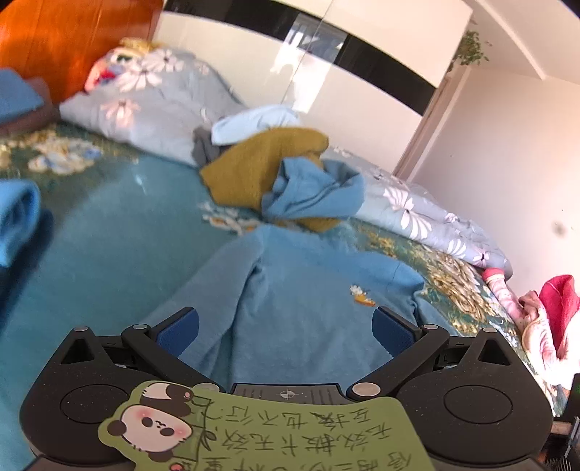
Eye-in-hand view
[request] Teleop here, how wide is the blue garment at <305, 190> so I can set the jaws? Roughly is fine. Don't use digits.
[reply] Eleven centimetres
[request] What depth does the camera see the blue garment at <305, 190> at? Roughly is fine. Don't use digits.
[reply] Forty-nine centimetres
